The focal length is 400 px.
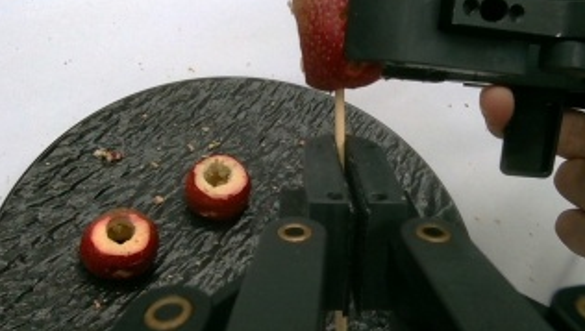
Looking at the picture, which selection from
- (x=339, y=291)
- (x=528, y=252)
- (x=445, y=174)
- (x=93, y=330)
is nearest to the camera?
(x=339, y=291)

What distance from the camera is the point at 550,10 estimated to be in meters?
0.084

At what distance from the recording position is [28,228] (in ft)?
0.545

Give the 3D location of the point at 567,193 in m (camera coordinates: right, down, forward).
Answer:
(0.096, 0.010, 0.139)

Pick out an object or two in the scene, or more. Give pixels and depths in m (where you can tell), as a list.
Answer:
- thin wooden skewer [339, 113]
- dark round plate [43, 202]: 0.175 m

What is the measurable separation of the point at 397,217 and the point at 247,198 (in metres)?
0.124

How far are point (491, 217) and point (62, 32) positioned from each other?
31.2 centimetres

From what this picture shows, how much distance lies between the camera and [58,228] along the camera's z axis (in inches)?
6.73

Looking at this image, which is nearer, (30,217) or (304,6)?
(304,6)

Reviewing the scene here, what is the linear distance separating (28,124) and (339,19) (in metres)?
0.211

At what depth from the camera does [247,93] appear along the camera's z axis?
243mm

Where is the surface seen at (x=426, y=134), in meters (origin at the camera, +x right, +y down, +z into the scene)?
(0.094, -0.022, 0.279)

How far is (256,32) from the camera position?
1.067ft

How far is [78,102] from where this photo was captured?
0.242 metres

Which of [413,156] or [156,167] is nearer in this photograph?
[156,167]

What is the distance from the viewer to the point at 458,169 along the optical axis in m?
0.261

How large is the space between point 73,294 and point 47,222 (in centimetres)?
3.4

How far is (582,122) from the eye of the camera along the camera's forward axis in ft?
0.432
